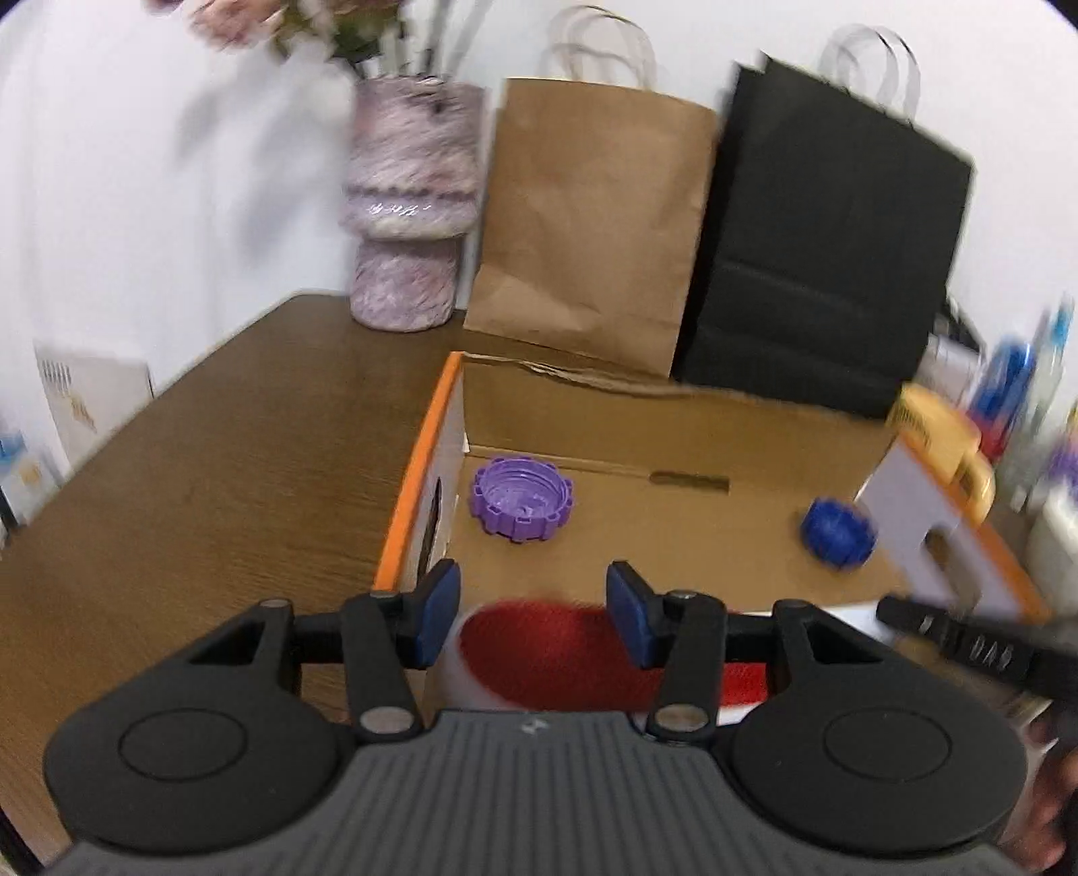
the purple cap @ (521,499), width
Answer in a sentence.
Edge to edge, the purple cap @ (521,499) spans 5.2 cm.
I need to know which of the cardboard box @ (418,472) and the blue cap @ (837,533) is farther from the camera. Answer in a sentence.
Of the cardboard box @ (418,472) and the blue cap @ (837,533), the camera is farther from the blue cap.
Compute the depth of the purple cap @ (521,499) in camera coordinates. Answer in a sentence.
The depth of the purple cap @ (521,499) is 25.6 cm.
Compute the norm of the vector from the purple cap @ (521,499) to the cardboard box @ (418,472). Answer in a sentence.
The cardboard box @ (418,472) lies at a distance from the purple cap @ (521,499) of about 8.2 cm.
